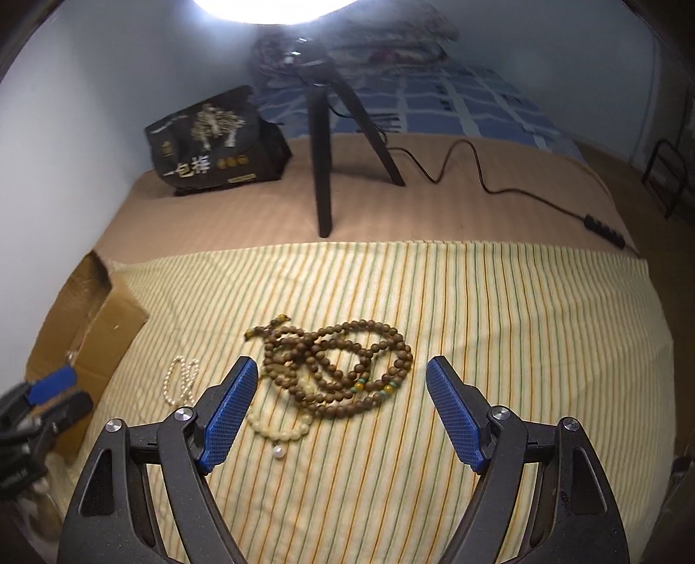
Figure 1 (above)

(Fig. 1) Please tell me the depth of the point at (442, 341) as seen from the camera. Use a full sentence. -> Looking through the camera, the point at (442, 341) is about 18.4 centimeters away.
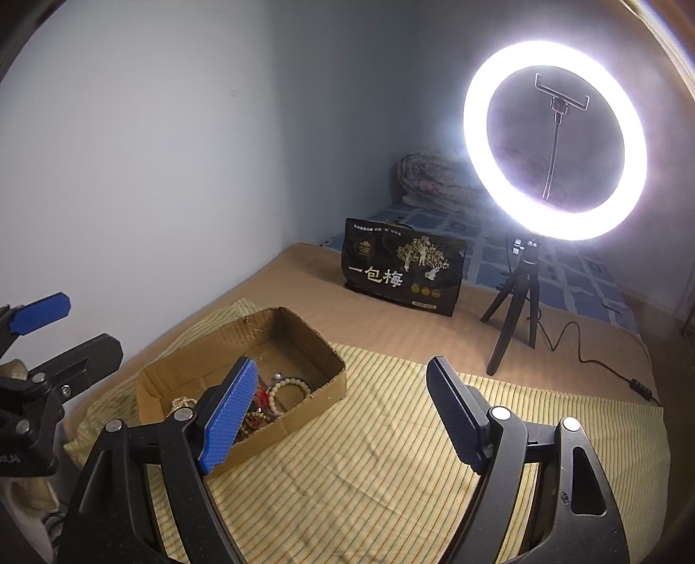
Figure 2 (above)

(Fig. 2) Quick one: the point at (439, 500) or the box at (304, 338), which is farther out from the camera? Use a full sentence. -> Seen from the camera, of the box at (304, 338) and the point at (439, 500) the further one is the box at (304, 338).
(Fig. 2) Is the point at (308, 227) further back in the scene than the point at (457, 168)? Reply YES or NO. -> NO
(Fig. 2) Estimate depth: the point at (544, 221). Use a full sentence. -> The estimated depth of the point at (544, 221) from the camera is 26.1 centimeters.
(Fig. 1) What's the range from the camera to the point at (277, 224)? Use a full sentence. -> The camera sees the point at (277, 224) at a depth of 29.4 centimeters.
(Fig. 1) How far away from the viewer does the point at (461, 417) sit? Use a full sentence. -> The point at (461, 417) appears at a camera distance of 7.2 centimeters.
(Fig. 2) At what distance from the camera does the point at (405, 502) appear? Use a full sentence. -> Measured from the camera, the point at (405, 502) is 20.5 centimeters away.
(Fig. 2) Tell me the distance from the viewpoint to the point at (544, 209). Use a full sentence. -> Seen from the camera, the point at (544, 209) lies at a depth of 25.5 centimeters.
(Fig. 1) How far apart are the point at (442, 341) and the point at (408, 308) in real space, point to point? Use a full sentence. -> The real-world distance between the point at (442, 341) and the point at (408, 308) is approximately 3.7 centimeters.
